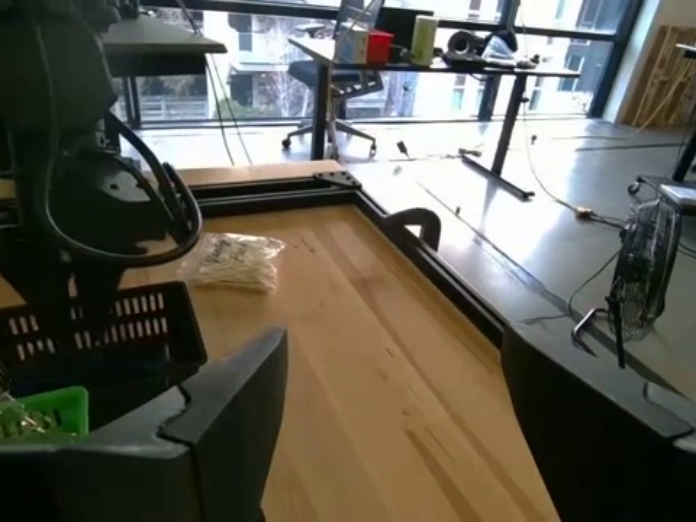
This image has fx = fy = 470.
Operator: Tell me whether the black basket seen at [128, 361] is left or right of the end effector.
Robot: Left
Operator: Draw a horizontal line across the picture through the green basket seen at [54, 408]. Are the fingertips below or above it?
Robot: Above
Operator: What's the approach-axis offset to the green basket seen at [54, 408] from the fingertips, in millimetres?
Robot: ~149 mm
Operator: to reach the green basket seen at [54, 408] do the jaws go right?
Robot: No
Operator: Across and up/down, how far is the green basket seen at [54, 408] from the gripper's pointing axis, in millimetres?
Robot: Left: 207 mm, down: 138 mm
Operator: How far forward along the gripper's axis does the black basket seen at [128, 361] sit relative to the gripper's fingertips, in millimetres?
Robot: ~244 mm
